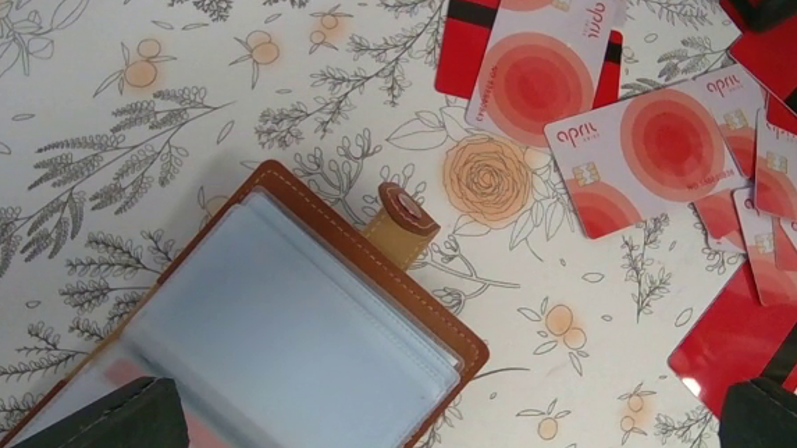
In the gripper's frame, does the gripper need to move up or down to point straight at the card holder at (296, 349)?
Down.
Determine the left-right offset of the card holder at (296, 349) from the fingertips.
5.2 centimeters to the left.
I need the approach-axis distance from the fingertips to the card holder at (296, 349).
8.7 centimeters.
